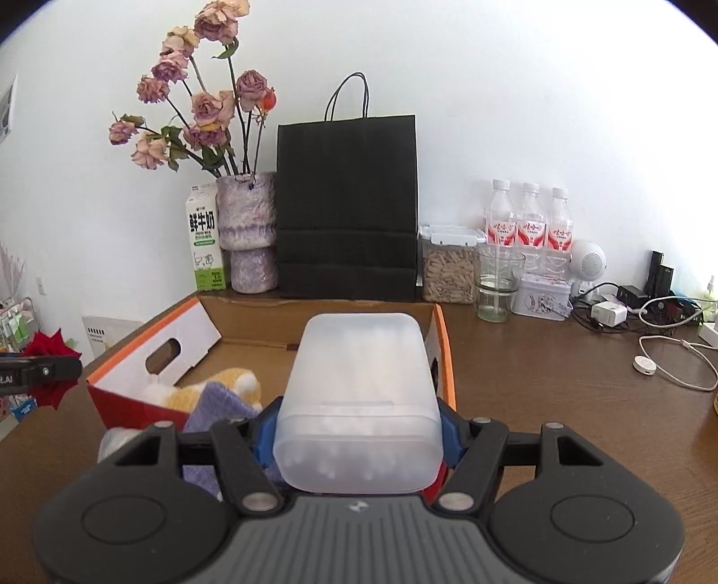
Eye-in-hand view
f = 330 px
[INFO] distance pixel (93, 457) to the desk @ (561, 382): 53.3 cm.
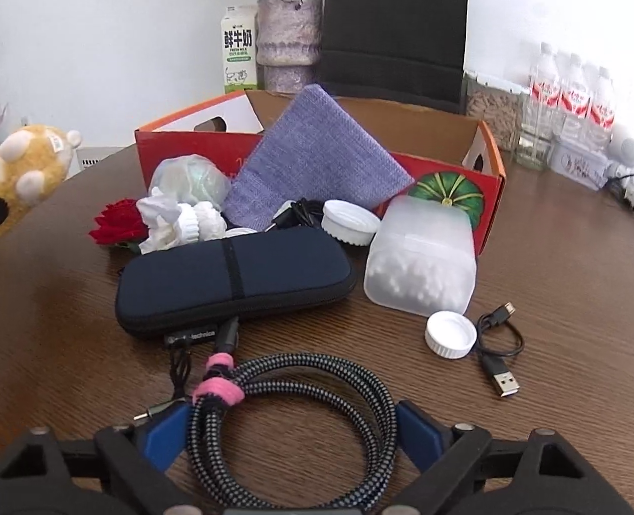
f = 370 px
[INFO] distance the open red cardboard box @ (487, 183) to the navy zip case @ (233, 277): 18.4 cm.
